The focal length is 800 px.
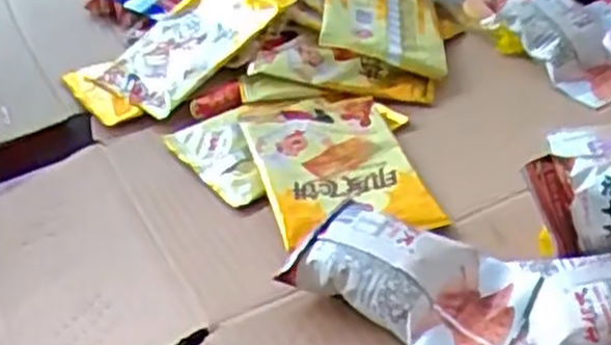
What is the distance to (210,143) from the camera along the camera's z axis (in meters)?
0.580

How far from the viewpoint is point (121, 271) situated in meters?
0.508

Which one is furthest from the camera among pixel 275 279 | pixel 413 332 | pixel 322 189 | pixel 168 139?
pixel 168 139

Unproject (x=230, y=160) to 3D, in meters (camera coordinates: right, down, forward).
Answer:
(-0.052, -0.008, 0.566)

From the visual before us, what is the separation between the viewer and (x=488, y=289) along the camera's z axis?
0.434 meters

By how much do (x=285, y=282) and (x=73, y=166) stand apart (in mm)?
234

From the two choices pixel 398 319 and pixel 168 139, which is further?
pixel 168 139

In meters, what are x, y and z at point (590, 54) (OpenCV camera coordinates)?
(0.220, -0.091, 0.608)

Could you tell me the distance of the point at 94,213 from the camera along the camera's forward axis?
0.563 meters

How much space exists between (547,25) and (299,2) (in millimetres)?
201

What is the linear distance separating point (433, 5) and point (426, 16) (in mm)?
22

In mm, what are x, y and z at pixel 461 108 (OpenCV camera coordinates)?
(121, -49, 616)

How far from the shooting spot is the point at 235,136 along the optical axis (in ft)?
1.888

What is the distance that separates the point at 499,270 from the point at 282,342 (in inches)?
4.96

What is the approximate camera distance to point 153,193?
0.558m

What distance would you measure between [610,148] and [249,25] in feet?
0.987

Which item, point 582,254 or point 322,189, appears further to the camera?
point 322,189

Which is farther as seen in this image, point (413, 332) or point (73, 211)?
point (73, 211)

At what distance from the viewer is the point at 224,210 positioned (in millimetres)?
530

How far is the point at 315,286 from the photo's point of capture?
43.7 cm

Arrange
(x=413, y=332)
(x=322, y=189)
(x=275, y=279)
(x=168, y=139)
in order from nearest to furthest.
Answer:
(x=413, y=332), (x=275, y=279), (x=322, y=189), (x=168, y=139)

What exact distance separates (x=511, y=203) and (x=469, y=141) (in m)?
0.094

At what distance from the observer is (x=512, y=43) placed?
64.5 centimetres
